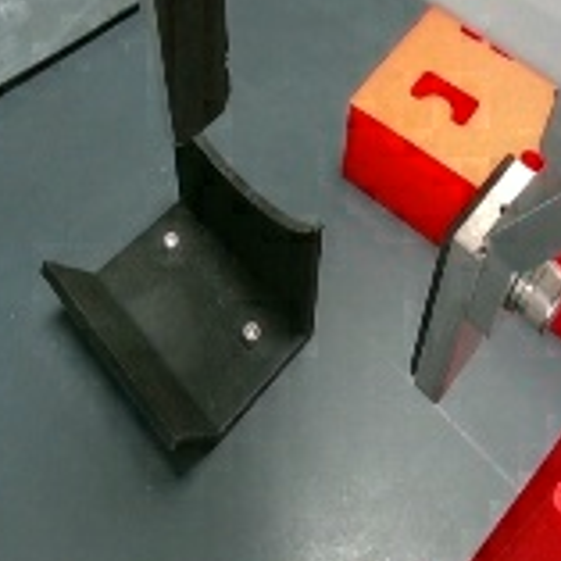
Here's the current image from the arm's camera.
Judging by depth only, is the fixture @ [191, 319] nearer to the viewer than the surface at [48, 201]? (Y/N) Y
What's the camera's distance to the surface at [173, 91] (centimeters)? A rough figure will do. roughly 16 centimeters
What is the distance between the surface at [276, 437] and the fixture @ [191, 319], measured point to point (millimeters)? roughly 76 millimeters
